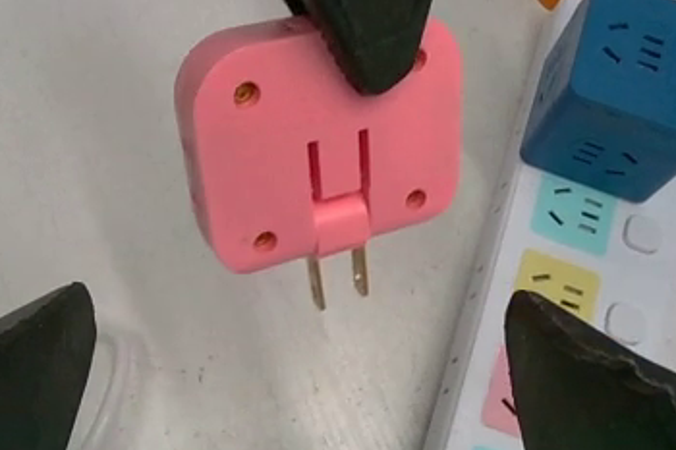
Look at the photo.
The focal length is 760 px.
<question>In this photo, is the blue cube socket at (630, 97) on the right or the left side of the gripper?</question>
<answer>right</answer>
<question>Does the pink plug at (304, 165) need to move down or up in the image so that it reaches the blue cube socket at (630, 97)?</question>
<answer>up</answer>
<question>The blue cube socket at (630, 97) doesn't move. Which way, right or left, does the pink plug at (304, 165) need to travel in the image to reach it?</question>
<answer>right</answer>
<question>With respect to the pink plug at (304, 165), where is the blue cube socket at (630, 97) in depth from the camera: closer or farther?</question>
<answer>farther</answer>
